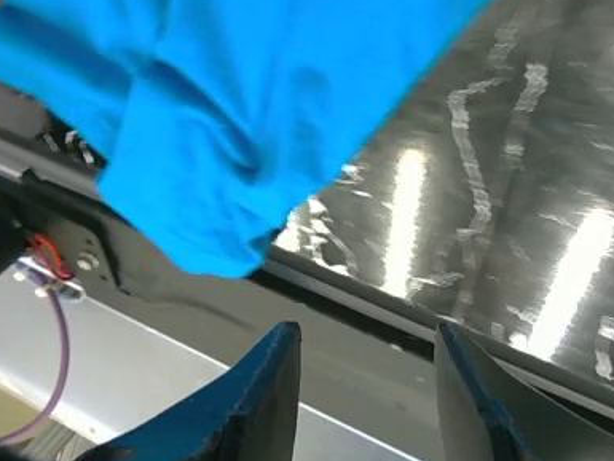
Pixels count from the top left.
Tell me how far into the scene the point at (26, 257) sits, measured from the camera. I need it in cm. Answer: 52.0 cm
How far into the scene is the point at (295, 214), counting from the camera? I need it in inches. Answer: 12.8 in
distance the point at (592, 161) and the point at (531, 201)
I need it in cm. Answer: 3.1 cm
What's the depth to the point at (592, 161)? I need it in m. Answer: 0.214 m
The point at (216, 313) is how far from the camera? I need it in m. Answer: 0.439 m
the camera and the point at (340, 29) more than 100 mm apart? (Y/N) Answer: Y
